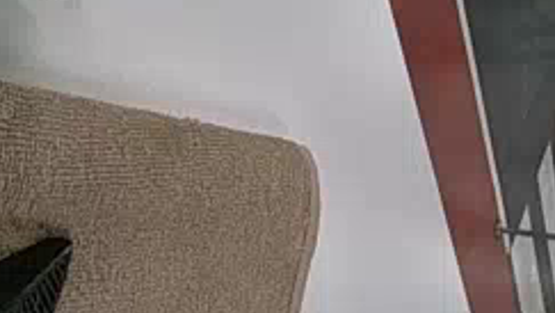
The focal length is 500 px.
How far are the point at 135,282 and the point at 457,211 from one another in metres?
2.81

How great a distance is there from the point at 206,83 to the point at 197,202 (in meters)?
0.06

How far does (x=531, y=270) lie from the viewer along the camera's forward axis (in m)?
3.83

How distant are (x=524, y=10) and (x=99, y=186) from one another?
4.21 meters

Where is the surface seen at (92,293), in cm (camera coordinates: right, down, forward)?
(-7.4, 5.5, 20.0)

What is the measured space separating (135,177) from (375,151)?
222 millimetres

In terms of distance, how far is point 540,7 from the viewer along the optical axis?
161.62 inches

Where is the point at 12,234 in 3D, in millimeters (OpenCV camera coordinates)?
(-93, 27, 173)

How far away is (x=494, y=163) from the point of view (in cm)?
322.9

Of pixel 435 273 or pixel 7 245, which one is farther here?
pixel 435 273

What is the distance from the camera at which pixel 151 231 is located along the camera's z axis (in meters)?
0.22

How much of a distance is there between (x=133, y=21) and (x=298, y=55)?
119mm

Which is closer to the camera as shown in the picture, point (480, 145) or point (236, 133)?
point (236, 133)

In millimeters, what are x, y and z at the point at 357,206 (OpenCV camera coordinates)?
(57, 36, 363)

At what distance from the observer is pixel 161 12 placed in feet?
0.74

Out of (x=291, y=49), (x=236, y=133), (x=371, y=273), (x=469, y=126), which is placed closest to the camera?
(x=236, y=133)

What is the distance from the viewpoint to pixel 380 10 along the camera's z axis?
0.38 m

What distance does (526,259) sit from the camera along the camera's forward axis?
3.75 m

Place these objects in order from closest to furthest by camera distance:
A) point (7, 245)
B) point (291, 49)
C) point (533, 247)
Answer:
point (7, 245)
point (291, 49)
point (533, 247)

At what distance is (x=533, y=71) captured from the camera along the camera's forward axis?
3938 millimetres

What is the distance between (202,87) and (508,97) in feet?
11.88

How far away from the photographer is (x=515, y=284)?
3.55 m

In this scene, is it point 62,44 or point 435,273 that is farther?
point 435,273
